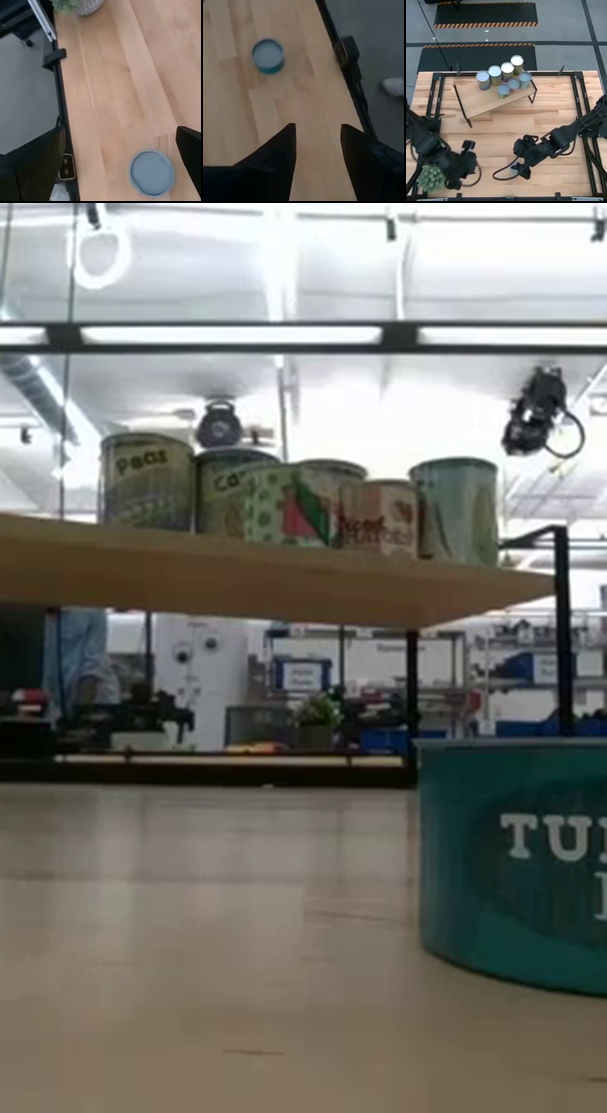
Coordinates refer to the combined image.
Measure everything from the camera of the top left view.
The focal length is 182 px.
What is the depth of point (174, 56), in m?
0.331
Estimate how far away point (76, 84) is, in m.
0.396
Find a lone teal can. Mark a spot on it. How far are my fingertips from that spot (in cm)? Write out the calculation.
Where the fingertips would meet: at (124, 132), depth ≈ 10.9 cm
Lone teal can: at (151, 171), depth ≈ 26.0 cm
Forward = object depth - fingertip depth = 26.0 - 10.9 = 15.1 cm
Right of the fingertips ≈ 5.5 cm
Down from the fingertips ≈ 8.3 cm
Straight-line distance = √(forward² + right² + down²) = √(15.1² + 5.5² + 8.3²) = 18.1 cm
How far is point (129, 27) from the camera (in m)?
0.389
